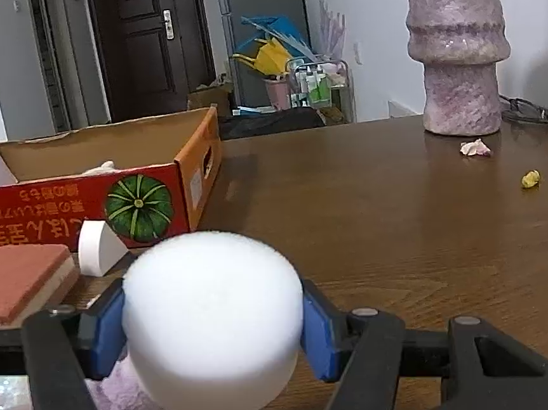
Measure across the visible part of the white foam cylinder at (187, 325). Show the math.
Real span: about 4.6 cm
Edge pixels: (123, 325), (301, 325)
Span in the image = 301 - 123 = 178 px
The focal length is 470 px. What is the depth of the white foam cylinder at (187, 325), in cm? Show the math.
Distance from the camera = focal length * real span / span in the image = 470 * 4.6 / 178 = 12.1 cm
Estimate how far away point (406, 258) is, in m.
0.306
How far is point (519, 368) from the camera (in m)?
0.069
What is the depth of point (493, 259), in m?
0.278
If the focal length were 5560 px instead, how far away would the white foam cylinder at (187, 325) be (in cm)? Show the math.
Distance from the camera = focal length * real span / span in the image = 5560 * 4.6 / 178 = 143.7 cm
